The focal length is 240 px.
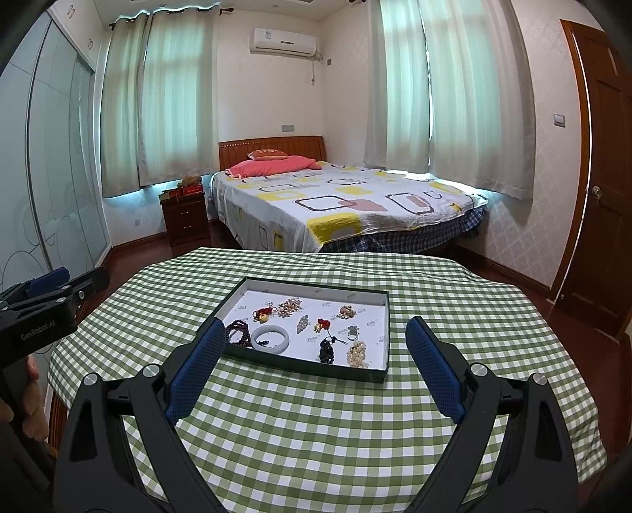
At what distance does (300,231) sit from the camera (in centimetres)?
85.3

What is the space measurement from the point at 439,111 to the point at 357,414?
201.9cm

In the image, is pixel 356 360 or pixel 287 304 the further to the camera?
pixel 287 304

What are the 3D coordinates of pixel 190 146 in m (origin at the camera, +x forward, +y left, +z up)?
(2.163, 1.339, 1.148)

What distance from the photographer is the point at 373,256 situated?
2.468 feet

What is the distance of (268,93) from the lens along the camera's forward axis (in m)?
2.46

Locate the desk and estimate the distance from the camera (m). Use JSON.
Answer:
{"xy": [316, 434], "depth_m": 0.257}

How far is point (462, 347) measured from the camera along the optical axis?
37.3cm

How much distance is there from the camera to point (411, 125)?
5.717ft

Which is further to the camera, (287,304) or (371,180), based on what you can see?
(371,180)

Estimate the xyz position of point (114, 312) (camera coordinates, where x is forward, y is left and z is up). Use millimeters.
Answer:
(469, 534, -153)

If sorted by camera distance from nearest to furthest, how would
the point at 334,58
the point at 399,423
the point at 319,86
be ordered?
1. the point at 399,423
2. the point at 334,58
3. the point at 319,86

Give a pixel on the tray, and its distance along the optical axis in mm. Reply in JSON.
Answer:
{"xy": [379, 373], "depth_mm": 317}

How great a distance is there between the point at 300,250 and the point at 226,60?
8.929 ft

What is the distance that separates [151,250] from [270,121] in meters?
2.00

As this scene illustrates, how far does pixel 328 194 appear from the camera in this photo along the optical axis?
123.3 centimetres

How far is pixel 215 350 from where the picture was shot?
0.330 ft

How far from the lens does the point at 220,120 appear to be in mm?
2302

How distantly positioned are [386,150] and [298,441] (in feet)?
7.36
